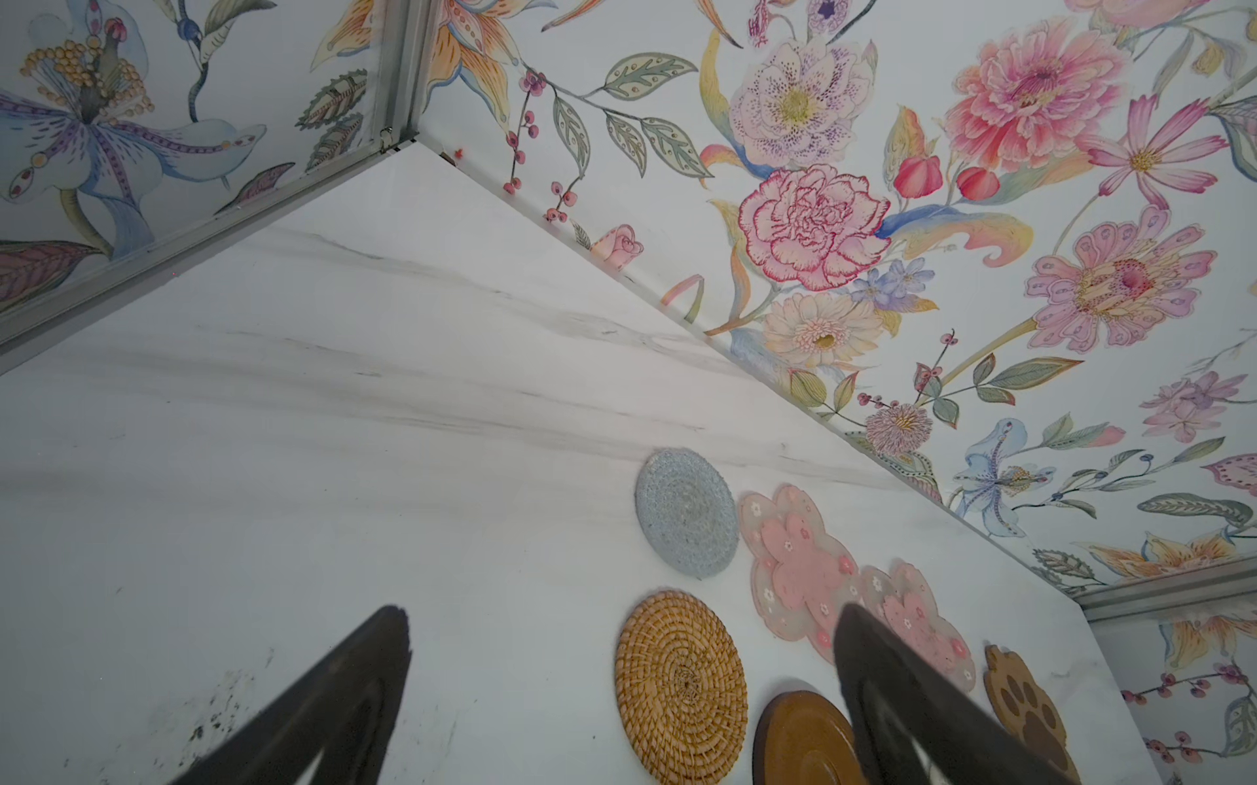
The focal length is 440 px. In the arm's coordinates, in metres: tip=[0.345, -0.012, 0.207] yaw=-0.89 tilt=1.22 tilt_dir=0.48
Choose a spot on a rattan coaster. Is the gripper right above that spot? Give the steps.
Rattan coaster: pixel (679, 686)
Where the gripper would land: (430, 723)
Offset right in the picture ≈ 0.154 m
Offset up in the picture ≈ 0.023 m
Picture right, in the arm's axes = (cos(yaw), sin(yaw)) = (cos(-0.89), sin(-0.89)) = (0.629, -0.777)
Picture up, in the arm's axes = (-sin(yaw), cos(yaw)) = (0.777, 0.629)
Move = offset right × picture right + offset up × picture up = 0.154 × (0.629, -0.777) + 0.023 × (0.777, 0.629) = (0.115, -0.105) m
Target = tip + move = (0.345, -0.012) + (0.115, -0.105) = (0.460, -0.117) m
Length of the move = √(0.115² + (-0.105)²) = 0.156 m
Lined up (within 0.02 m)? 0.156 ≥ 0.02, so no
